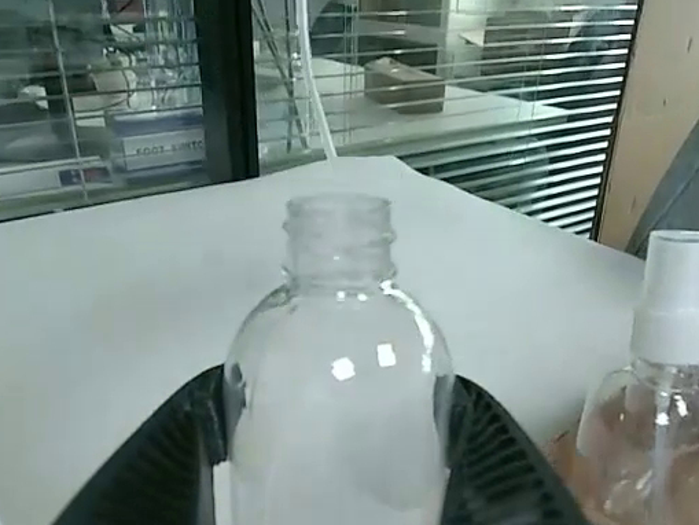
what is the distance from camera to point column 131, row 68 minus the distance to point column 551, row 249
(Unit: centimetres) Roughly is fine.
approx. 21 centimetres
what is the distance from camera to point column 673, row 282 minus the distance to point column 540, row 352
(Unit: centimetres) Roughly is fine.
approx. -18 centimetres
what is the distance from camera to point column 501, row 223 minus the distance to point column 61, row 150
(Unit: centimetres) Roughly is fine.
approx. -15 centimetres
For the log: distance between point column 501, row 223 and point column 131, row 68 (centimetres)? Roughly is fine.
approx. 49 centimetres
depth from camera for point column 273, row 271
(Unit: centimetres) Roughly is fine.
approx. 50 centimetres
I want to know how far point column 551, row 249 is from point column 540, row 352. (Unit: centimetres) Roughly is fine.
approx. 18 centimetres
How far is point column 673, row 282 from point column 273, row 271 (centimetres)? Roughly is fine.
approx. 33 centimetres
